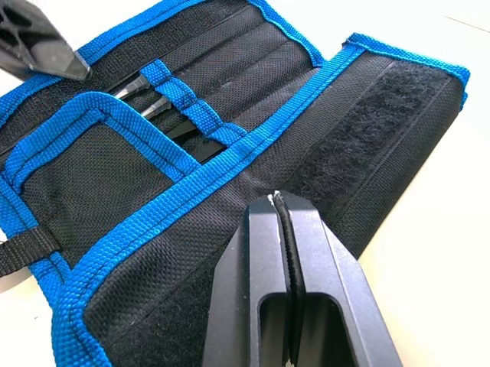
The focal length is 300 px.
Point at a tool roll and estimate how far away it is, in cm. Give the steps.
Location: (123, 202)
Edge pixels: (33, 272), (395, 48)
Span in pixels = √((395 - 33)² + (272 - 48)²) = 426 px
Physical span ≈ 17.4 cm
Distance from the camera = focal length · physical span / span in pixels = 300 · 17.4 / 426 = 12.3 cm
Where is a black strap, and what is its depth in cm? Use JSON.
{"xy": [33, 245], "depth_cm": 10.6}
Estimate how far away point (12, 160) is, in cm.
12.3
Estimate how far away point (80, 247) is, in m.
0.107
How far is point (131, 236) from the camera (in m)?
0.097
